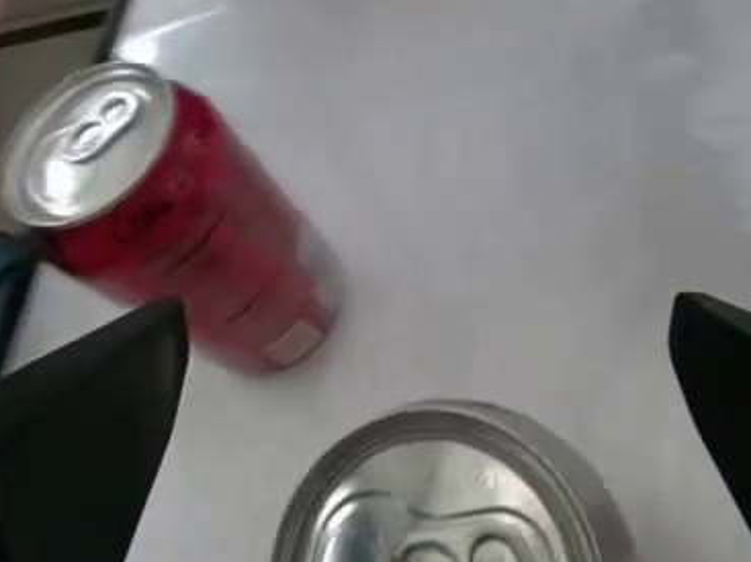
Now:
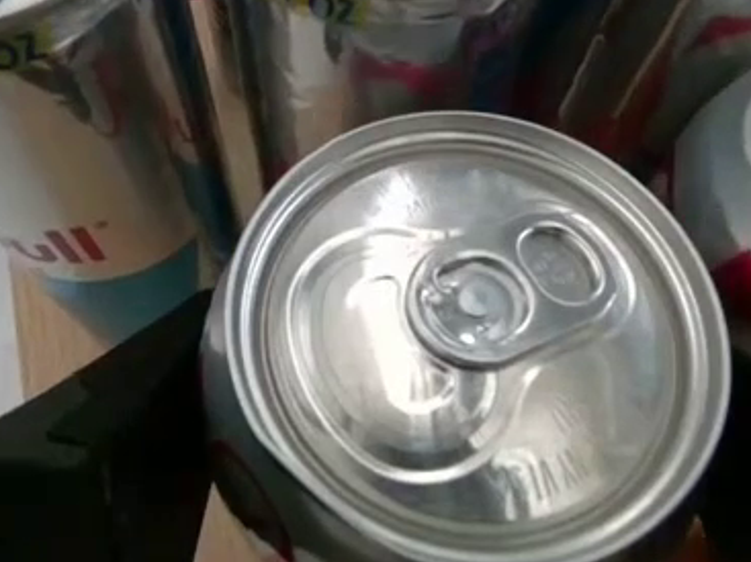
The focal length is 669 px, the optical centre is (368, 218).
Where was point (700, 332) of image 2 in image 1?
moved
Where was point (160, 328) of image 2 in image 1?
on the gripper
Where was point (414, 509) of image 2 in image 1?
out of view
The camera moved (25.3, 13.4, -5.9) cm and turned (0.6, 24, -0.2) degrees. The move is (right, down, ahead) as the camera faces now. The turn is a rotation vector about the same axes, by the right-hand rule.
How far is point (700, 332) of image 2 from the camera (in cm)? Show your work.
In image 1: it moved, so can't triangulate
Depth by eye ~ 7.3 cm
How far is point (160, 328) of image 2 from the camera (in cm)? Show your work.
In image 1: it moves with the camera, so can't triangulate
Depth by eye ~ 8.8 cm
